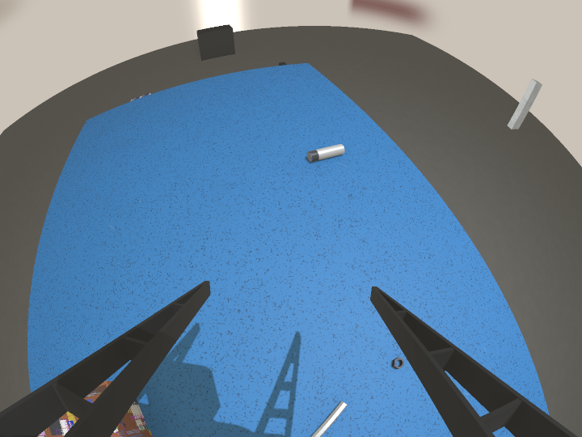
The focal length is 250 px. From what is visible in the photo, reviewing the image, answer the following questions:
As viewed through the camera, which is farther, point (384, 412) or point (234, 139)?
point (234, 139)

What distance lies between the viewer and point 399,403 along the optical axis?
0.507ft

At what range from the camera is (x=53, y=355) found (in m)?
0.15

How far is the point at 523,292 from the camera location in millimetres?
812

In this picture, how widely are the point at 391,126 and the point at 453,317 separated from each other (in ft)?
5.20

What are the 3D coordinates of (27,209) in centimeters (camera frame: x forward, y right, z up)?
(106.5, -195.8, 6.9)

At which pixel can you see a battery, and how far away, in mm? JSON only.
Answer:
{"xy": [325, 152], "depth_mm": 308}

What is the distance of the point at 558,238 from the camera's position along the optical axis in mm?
991

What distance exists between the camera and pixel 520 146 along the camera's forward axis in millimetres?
1581

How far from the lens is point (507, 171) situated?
52.54 inches

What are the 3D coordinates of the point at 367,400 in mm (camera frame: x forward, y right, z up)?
(159, 64, -152)

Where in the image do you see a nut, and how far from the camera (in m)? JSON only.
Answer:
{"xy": [401, 362], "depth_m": 0.174}

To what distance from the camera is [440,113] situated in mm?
1702

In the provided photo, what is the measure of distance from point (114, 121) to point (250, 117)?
0.31 m

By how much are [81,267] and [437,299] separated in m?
0.40

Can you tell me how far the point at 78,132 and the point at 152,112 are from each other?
2134mm

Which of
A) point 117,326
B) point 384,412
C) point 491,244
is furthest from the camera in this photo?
point 491,244

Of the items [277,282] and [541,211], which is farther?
[541,211]

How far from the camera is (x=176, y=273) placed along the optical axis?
22.3 cm
